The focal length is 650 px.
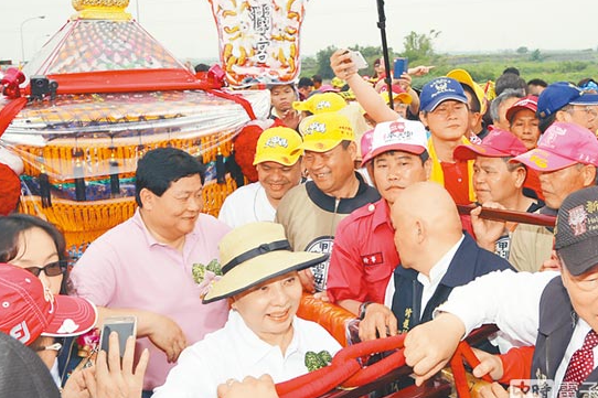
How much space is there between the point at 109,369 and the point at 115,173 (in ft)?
6.01

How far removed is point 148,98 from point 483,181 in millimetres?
1791

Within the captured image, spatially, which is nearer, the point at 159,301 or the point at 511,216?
the point at 511,216

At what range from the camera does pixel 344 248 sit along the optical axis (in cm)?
274

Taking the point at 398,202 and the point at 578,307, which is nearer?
the point at 578,307

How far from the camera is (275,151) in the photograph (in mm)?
3504

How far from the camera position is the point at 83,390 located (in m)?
1.73

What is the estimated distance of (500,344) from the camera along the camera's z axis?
203 cm

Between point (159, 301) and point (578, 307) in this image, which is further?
point (159, 301)

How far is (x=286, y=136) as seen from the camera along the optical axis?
139 inches

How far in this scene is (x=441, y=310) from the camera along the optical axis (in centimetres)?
168

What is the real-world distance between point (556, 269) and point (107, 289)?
167 centimetres

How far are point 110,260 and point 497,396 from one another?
1645mm

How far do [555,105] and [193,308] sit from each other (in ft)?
9.15

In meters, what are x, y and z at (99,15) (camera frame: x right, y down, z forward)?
(-1.11, -1.02, 3.63)

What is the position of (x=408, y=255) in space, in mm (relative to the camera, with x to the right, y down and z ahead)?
(356, 183, 2110)

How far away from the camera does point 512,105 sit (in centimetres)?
500

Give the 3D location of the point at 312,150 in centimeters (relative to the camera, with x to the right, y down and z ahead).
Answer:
(7, -24, 323)

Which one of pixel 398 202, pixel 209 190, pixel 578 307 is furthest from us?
pixel 209 190

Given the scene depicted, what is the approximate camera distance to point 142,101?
3.42 metres

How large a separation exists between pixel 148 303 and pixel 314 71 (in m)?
35.9

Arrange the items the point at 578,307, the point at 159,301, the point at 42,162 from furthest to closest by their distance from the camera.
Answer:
the point at 42,162, the point at 159,301, the point at 578,307

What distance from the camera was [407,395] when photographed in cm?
145
